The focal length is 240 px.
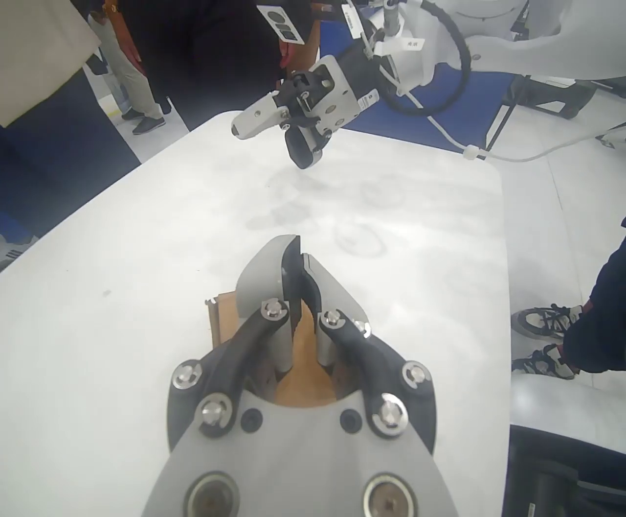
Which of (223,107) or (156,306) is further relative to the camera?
(223,107)

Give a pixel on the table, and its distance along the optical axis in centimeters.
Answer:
(122,253), 30.0 centimeters

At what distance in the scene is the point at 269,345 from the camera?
0.081 meters

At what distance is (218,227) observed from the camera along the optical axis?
0.323m

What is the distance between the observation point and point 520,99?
2.119 m

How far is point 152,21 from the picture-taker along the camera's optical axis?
0.543 metres

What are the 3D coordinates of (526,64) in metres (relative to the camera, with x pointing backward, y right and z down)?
(-0.178, 0.193, -0.167)

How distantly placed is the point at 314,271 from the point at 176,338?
0.631ft

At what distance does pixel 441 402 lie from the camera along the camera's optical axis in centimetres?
19.0

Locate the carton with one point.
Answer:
(222, 317)

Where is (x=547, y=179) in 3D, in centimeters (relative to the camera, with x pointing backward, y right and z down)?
(-141.6, 159.2, -51.0)

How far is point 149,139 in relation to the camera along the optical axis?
1892 mm

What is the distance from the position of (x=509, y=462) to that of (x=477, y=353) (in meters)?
0.087

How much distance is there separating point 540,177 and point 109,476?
2238 millimetres

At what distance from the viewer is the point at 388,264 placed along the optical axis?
0.277m

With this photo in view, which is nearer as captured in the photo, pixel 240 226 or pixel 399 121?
pixel 240 226

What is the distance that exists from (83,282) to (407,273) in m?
0.392

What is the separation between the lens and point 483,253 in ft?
0.923

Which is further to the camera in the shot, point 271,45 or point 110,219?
point 271,45
